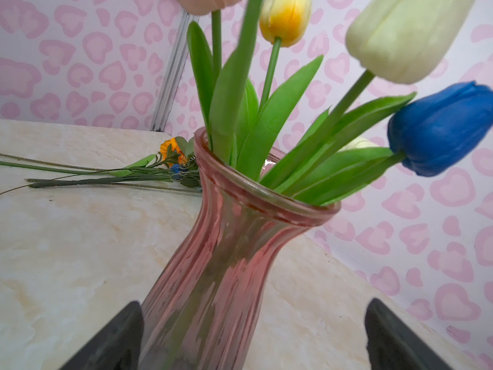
distance from camera to the blue tulip at pixel (441, 125)? Report lengths in centimeters. A rough figure will do. Spell it out.
eleven centimetres
Figure out whether the vase at pixel (200, 306) lies left or right of the hand.
left
You're looking through the wrist camera. How would you move to aim straight at the blue tulip at pixel (441, 125)? Report lengths in centimeters. A rough figure will do. Spell it out.
right: eight centimetres, up: six centimetres
Report the horizontal and vertical correction that brings the gripper in line with the green stem at pixel (278, 40). Report lengths in centimeters. A rough figure will do. Spell it out.
right: two centimetres, up: eight centimetres
how far do the fingers have to go forward to get to the vase at pixel (200, 306)
Report lengths in centimeters. A rough figure will do. Spell it out.
four centimetres
What forward advance puts the fingertips level with the green stem at pixel (278, 40)? Report lengths in centimeters. A rough figure will do. Spell it out.
thirteen centimetres
